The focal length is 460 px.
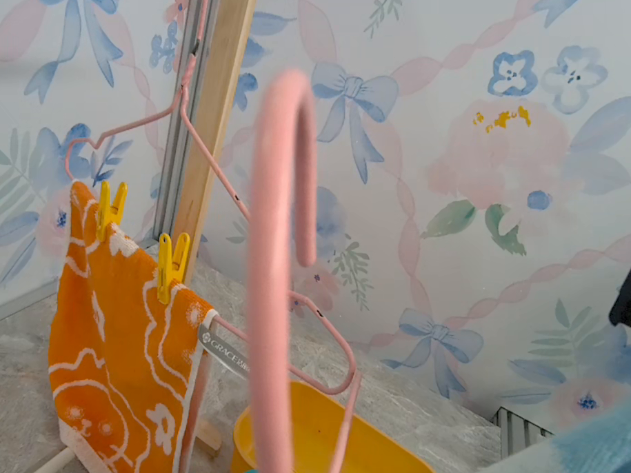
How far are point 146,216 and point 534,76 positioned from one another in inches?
26.75

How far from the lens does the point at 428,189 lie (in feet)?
2.547

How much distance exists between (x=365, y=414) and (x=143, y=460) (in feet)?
1.176

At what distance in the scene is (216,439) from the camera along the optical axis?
531 millimetres

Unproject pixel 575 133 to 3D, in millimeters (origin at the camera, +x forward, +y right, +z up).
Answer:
(696, 353, 126)

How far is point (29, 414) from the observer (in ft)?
1.566

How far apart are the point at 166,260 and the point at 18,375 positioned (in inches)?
12.21

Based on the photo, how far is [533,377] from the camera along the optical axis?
803 mm

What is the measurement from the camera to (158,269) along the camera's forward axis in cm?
37.4

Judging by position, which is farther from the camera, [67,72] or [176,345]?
[67,72]

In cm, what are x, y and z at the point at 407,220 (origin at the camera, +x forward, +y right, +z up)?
(80.0, 14.9, 1.8)

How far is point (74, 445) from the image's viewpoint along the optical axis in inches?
17.94

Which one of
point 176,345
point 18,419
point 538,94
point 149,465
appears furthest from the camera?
point 538,94

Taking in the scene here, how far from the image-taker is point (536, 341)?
787 mm

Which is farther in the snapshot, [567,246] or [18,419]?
[567,246]

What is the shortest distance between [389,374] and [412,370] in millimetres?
94

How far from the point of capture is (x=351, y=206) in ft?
2.712

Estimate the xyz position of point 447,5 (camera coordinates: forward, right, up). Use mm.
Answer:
(706, 178, 292)

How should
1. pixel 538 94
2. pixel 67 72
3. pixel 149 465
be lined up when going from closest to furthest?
pixel 149 465 < pixel 67 72 < pixel 538 94

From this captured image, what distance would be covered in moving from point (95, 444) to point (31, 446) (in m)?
0.068

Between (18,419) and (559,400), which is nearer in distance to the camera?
(18,419)

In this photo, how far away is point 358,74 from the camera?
76.9 centimetres

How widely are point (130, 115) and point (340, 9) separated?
1.178 ft
